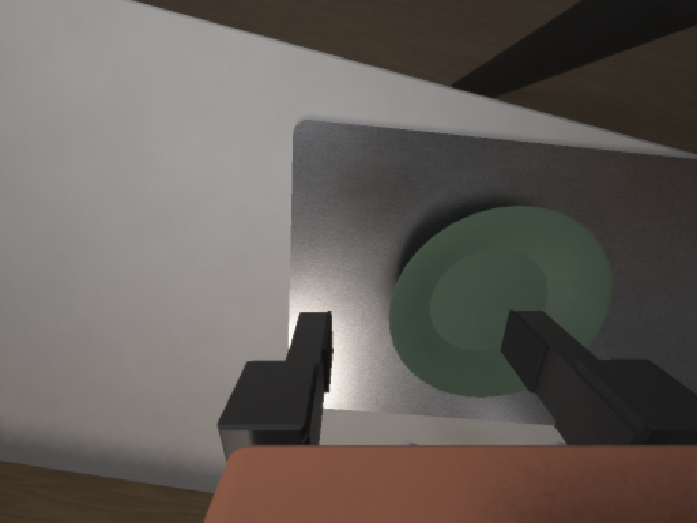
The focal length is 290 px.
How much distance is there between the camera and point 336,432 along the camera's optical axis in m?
0.35

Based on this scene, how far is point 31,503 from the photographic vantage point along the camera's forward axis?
1.483ft

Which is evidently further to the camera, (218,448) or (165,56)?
(218,448)

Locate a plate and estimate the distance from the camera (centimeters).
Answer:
[489, 281], 26.6 centimeters

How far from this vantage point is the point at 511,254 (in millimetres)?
256

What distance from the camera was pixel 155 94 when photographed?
220 mm

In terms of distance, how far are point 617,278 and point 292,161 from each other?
0.31 metres

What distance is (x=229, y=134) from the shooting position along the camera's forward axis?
229 mm

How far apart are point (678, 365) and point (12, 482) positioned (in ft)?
3.08

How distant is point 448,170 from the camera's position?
235 mm

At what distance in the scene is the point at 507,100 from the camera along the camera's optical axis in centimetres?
98.5

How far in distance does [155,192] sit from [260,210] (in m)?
0.09

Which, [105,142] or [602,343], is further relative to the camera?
[602,343]

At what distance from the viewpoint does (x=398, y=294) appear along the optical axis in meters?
0.25

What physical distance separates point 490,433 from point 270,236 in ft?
1.12

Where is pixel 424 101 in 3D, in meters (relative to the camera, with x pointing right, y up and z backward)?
(0.057, 0.121, -0.220)

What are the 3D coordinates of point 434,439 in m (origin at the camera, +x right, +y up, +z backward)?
(0.104, -0.214, -0.349)

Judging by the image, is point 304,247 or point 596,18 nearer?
point 304,247
